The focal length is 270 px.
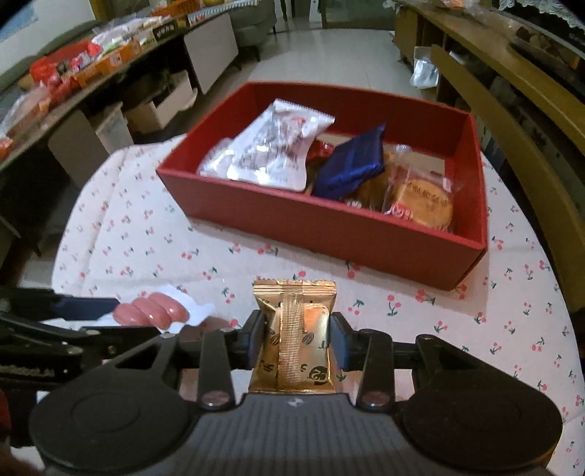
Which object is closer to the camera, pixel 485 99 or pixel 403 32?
pixel 485 99

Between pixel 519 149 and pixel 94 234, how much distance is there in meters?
0.591

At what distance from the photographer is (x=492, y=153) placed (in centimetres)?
44.7

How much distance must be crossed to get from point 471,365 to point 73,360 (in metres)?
0.145

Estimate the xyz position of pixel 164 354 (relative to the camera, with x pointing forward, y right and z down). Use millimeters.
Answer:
(73, -40, 30)

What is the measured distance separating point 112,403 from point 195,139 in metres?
0.274

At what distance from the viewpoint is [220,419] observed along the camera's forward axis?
4.8 cm

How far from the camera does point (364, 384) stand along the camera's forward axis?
6.3 cm

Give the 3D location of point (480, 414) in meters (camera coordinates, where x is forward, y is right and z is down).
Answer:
(0.042, 0.041, 0.035)

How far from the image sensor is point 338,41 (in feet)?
4.858

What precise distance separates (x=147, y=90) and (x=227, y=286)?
2.885 feet

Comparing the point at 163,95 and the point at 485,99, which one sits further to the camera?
the point at 163,95

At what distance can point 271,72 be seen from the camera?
1203mm

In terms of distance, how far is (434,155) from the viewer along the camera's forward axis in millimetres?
287

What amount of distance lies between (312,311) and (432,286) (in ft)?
0.408

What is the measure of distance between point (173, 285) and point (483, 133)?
2.245ft

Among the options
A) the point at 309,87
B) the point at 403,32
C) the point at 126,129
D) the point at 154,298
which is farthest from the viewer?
the point at 403,32

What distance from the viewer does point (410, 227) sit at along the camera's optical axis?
0.532ft

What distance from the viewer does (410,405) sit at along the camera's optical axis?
0.050 m

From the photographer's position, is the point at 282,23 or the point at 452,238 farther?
the point at 282,23

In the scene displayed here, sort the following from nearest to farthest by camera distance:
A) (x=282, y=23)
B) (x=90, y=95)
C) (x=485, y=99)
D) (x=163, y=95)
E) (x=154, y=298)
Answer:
(x=154, y=298) < (x=485, y=99) < (x=90, y=95) < (x=163, y=95) < (x=282, y=23)

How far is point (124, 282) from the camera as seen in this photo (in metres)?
0.250

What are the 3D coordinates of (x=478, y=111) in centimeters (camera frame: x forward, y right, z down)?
(35.9, 33.1, -26.0)
